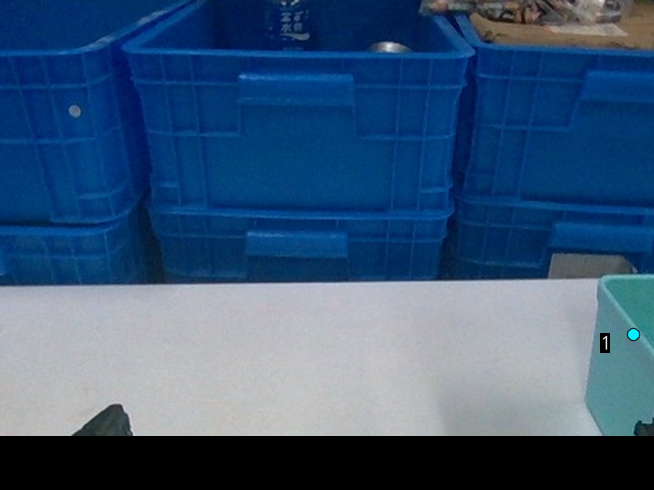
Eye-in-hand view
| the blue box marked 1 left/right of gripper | right |
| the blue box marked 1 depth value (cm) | 37 |
